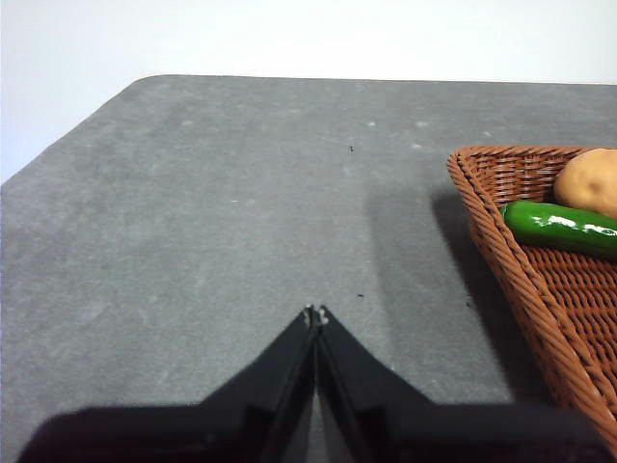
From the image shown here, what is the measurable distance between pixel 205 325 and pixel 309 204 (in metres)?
0.162

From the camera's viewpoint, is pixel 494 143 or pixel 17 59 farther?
pixel 17 59

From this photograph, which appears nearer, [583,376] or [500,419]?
[500,419]

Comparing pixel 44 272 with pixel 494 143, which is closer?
pixel 44 272

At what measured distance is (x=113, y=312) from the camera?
0.936ft

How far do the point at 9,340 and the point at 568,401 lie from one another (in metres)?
0.304

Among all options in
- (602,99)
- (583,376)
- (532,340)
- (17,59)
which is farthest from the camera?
(17,59)

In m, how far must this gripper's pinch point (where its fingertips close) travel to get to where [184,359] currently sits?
0.151

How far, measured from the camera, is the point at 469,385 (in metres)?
0.244

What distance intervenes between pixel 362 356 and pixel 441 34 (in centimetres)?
69.6

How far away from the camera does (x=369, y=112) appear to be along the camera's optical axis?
23.54 inches

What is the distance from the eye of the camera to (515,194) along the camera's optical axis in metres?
0.368

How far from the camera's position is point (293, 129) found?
544 mm

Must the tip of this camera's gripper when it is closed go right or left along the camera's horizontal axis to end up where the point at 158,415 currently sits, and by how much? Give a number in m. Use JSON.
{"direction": "left", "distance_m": 0.020}

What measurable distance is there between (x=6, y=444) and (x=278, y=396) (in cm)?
20.7

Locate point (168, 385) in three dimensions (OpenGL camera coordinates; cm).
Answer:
(-8.1, -8.4, -24.0)

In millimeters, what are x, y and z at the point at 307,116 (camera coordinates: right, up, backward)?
(-11, 155, -584)

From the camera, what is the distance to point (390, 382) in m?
0.086

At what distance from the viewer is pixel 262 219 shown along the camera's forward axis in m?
0.379

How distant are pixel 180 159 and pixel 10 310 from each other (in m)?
0.231

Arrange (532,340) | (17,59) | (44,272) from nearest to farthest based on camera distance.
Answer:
(532,340) < (44,272) < (17,59)

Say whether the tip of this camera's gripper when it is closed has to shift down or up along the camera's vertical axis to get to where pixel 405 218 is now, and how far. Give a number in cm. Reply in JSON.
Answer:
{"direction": "up", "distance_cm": 3.9}

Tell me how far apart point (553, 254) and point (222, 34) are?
22.87 inches

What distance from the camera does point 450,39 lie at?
0.684 meters

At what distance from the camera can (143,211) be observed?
15.14 inches

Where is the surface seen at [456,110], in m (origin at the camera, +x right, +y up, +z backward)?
(0.195, 0.169, -0.609)

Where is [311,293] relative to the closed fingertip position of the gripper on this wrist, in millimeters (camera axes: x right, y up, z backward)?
(-3, -16, -170)
